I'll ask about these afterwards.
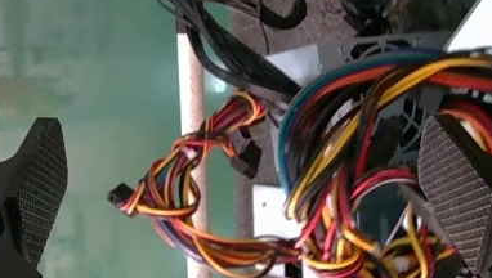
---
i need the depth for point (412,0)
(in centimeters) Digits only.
46.4
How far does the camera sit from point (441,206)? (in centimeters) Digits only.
15.0
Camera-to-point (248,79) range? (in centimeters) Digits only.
35.2
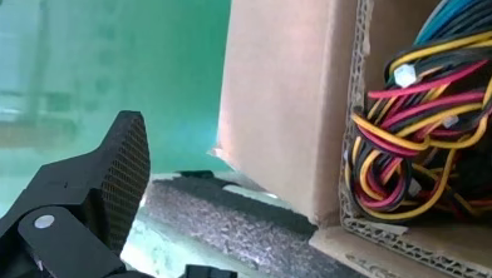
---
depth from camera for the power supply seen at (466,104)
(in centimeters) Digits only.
16.1
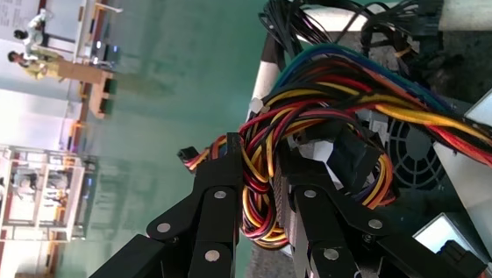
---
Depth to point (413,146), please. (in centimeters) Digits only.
34.5
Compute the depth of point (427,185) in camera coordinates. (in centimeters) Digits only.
34.7
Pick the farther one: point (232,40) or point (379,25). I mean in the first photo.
point (379,25)
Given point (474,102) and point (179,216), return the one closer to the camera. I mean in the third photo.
point (179,216)
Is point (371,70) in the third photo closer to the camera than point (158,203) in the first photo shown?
yes
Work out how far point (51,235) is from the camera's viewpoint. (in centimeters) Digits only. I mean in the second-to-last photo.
10.6
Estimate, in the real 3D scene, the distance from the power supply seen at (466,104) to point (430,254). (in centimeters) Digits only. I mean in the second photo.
5.1
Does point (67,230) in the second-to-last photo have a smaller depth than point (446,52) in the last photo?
yes
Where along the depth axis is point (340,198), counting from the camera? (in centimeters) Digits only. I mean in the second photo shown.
21.0
